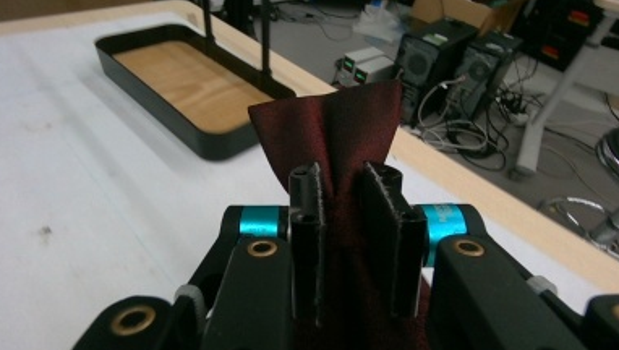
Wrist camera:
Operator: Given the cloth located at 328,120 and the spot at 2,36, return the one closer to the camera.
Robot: The cloth located at 328,120, I think.
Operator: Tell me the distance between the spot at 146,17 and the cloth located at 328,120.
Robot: roughly 0.458 metres
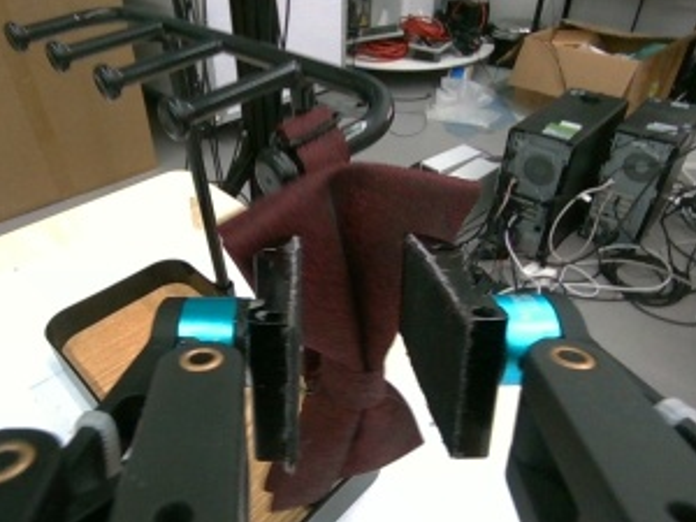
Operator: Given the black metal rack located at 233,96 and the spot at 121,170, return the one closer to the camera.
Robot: The black metal rack located at 233,96, I think.
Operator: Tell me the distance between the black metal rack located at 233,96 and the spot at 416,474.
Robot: roughly 0.200 metres
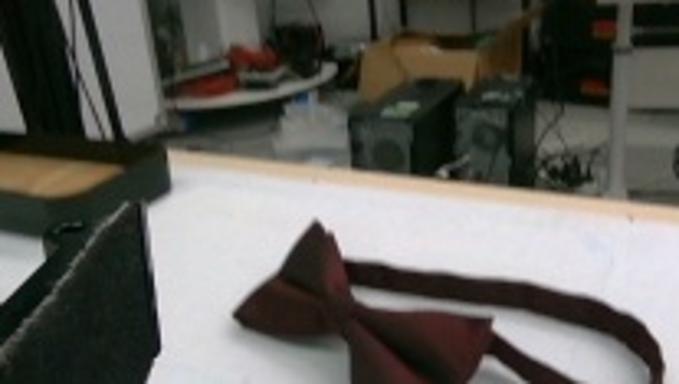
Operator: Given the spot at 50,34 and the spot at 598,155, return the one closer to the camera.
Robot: The spot at 50,34, I think.
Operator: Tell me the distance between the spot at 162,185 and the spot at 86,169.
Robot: roughly 0.080 metres
